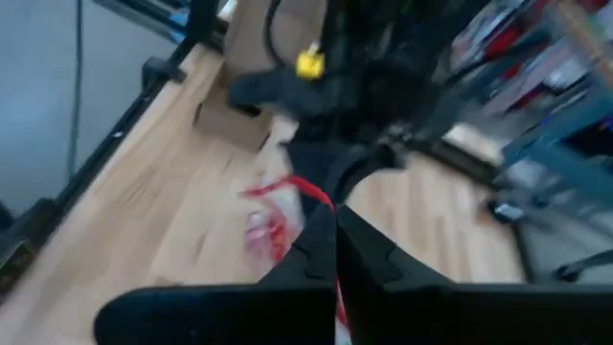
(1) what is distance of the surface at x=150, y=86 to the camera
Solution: The camera is 453 mm from the surface at x=150, y=86.
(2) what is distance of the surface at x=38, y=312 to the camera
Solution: The camera is 276 mm from the surface at x=38, y=312.
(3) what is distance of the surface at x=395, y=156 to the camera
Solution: The camera is 272 mm from the surface at x=395, y=156.
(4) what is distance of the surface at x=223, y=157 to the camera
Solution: The camera is 445 mm from the surface at x=223, y=157.
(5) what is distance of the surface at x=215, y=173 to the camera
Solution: The camera is 426 mm from the surface at x=215, y=173.
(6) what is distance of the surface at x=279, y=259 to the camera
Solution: The camera is 402 mm from the surface at x=279, y=259.
